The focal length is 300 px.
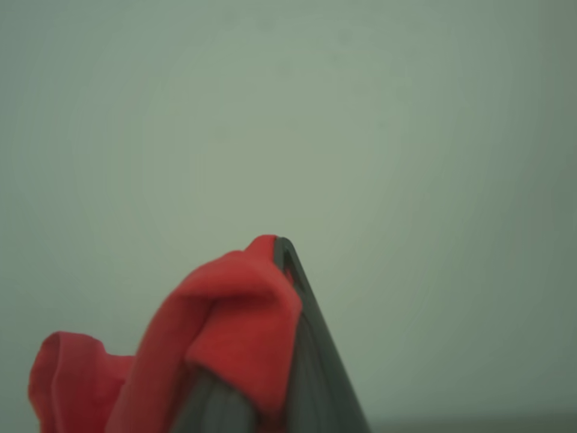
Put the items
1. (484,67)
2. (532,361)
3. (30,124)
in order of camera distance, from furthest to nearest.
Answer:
(532,361)
(484,67)
(30,124)

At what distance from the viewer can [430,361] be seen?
0.546 metres

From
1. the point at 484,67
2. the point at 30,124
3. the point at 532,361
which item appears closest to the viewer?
the point at 30,124

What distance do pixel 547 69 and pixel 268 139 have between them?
0.482 m

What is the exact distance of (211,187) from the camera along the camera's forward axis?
0.455 m

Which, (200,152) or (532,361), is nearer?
(200,152)

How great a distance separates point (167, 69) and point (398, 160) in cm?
37.2

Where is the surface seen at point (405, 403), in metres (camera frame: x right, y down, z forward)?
(0.231, 0.368, 0.549)

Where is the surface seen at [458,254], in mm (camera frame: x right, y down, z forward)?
(307, 68, 527)

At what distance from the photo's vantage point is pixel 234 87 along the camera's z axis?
0.432m

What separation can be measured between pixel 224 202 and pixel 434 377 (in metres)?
0.523

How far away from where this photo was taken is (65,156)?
421 millimetres

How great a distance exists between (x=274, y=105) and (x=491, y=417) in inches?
29.83

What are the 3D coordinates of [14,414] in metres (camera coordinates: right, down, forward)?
(-0.474, 0.339, 0.452)

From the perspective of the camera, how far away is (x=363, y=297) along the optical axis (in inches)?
20.10

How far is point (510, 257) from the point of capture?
544mm

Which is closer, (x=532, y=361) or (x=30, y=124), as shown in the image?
(x=30, y=124)

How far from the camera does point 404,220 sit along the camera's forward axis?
50.5 cm

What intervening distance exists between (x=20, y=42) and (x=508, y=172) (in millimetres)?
776

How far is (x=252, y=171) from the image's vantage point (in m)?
0.458

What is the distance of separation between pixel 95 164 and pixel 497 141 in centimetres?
64.6

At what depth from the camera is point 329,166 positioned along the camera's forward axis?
0.472 m
